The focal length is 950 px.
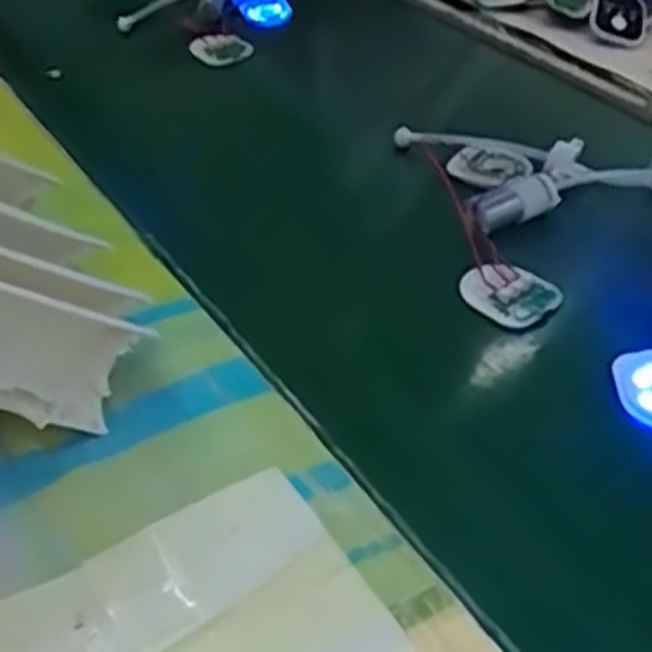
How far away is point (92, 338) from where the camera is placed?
1.523ft

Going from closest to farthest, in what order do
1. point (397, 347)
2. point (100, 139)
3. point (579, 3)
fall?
point (579, 3) < point (100, 139) < point (397, 347)

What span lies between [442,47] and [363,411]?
0.731 metres

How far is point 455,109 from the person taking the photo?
1.315 meters

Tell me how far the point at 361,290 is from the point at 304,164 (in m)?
0.346

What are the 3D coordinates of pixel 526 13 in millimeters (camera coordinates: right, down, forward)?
(182, -285, 895)

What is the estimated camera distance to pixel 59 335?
0.453 m

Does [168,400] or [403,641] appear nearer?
[403,641]

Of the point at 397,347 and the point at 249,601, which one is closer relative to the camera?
the point at 249,601

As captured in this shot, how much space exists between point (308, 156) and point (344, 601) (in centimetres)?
99.0

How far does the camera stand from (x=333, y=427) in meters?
1.691

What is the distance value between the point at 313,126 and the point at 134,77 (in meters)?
0.329

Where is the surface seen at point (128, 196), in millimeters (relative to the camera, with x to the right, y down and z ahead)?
(-261, -171, 1241)

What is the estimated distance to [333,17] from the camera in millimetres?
1086

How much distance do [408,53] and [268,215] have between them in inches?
12.62

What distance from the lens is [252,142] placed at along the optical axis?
1242 millimetres

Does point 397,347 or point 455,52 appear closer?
point 455,52

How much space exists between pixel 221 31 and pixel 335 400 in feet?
2.988

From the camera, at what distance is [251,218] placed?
138.9cm

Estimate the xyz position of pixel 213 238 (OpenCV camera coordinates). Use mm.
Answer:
(-165, -128, 1390)

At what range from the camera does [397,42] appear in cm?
117.9

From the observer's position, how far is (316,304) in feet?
5.176

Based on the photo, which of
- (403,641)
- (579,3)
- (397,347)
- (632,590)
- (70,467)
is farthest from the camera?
(397,347)
